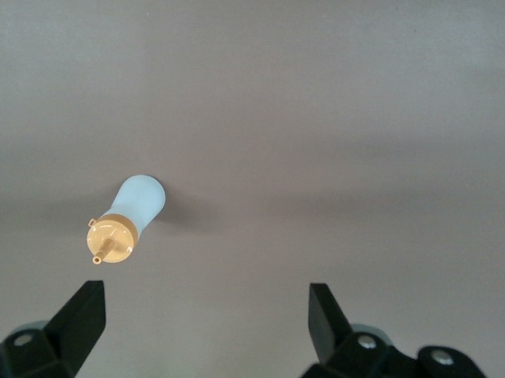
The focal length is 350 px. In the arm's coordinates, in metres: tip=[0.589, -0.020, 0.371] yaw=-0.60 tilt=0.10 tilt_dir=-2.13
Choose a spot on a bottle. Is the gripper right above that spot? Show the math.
Bottle: at (113, 236)
Going straight down, the gripper lands at: (221, 150)
Error right in the picture ≈ -0.118 m
Error up in the picture ≈ -0.066 m
Picture right, in the arm's axes = (cos(yaw), sin(yaw)) = (cos(-0.60), sin(-0.60)) = (0.825, -0.565)
Picture up, in the arm's axes = (-sin(yaw), cos(yaw)) = (0.565, 0.825)
Move = error right × picture right + error up × picture up = -0.118 × (0.825, -0.565) + (-0.066) × (0.565, 0.825) = (-0.135, 0.012) m
Goal = tip + move = (0.589, -0.020) + (-0.135, 0.012) = (0.454, -0.008) m
Length of the move = √((-0.135)² + 0.012²) = 0.136 m
Lined up (within 0.02 m)? 0.136 ≥ 0.02, so no
